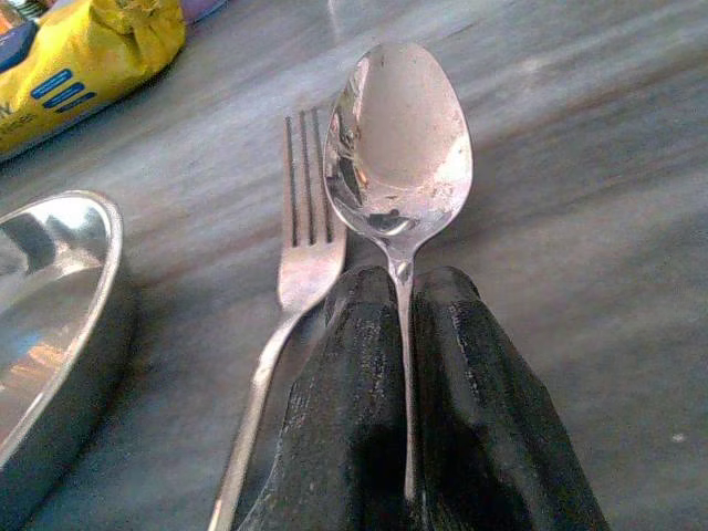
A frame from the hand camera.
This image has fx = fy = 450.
Depth reading at pixel (245, 309)? Use a full sentence. The camera is separated from pixel (245, 309) by 140 millimetres.
Tell me the distance from the viewpoint to pixel (127, 406). Use a full sentence. Pixel (127, 406) has a depth from the camera of 134 millimetres.
Estimate the distance from the camera to pixel (657, 93). Use a full sentence. The camera is separated from pixel (657, 93) by 127 millimetres.
Distance of pixel (392, 18) from camera < 110 millimetres? No
